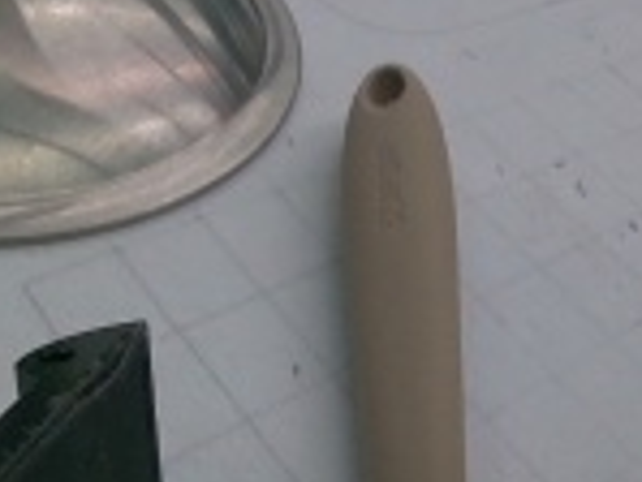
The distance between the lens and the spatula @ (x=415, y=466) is 0.16 m.
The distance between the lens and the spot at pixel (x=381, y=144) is 0.20 m.
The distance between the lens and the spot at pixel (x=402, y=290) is 0.18 m.
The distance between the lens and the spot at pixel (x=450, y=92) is 0.25 m.
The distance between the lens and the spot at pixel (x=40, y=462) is 0.08 m.
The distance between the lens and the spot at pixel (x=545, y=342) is 0.19 m.
